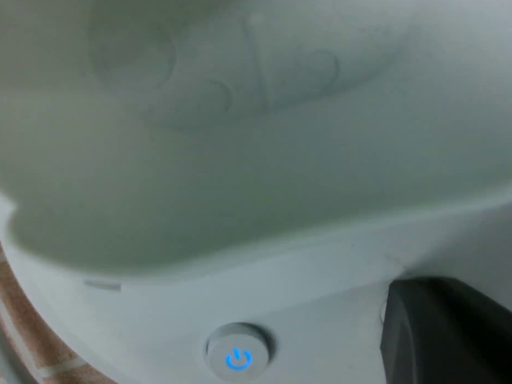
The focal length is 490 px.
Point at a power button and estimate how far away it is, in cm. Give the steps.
Position in the image: (237, 347)
Edge pixels: (206, 352), (269, 352)
Span in the image = 269 - 206 = 63 px
Physical span ≈ 1.6 cm
Distance from the camera = focal length × physical span / span in the image = 490 × 1.6 / 63 = 12.4 cm
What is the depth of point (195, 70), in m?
0.106
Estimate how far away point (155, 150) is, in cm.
9.2
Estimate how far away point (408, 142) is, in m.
0.073
